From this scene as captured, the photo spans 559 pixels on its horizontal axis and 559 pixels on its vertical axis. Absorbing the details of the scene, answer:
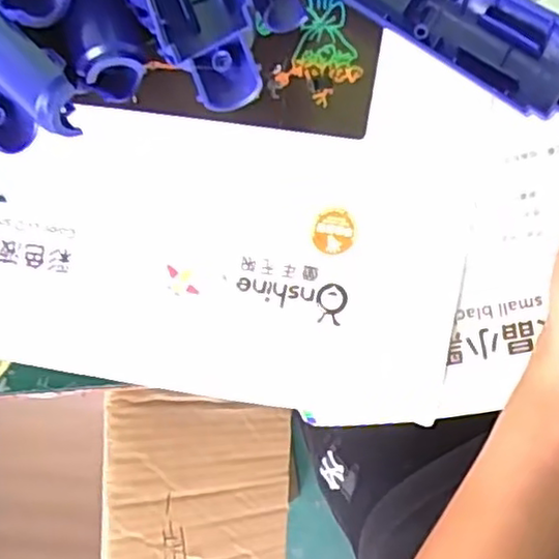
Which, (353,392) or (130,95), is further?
(130,95)

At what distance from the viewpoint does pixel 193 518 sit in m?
0.523

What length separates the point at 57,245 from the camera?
1.189 feet

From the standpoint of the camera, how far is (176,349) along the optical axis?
0.335 meters

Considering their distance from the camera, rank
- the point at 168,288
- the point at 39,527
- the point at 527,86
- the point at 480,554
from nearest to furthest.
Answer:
the point at 480,554 < the point at 527,86 < the point at 168,288 < the point at 39,527

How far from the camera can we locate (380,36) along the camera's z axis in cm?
33.0

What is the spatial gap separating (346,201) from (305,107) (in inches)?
1.91

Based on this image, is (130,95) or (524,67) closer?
(524,67)

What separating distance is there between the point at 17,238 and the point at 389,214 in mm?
186

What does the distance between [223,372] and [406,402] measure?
8.7cm

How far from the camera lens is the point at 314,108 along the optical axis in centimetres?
33.5

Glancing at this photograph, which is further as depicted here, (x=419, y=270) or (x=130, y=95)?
(x=130, y=95)

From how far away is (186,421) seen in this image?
0.536m

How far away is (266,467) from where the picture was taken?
582 millimetres

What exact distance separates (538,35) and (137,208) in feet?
0.649

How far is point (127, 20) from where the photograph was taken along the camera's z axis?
1.118 feet

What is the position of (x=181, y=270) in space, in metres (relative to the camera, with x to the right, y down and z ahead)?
(-0.045, -0.003, 0.340)

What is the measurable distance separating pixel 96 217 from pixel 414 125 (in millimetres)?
159

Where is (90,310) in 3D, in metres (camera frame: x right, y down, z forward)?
(-0.089, 0.016, 0.348)

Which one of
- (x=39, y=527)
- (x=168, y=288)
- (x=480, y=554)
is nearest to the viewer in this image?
(x=480, y=554)

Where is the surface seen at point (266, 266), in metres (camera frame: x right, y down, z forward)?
(-0.005, -0.005, 0.328)

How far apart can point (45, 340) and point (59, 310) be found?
0.055 feet

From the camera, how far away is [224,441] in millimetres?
556
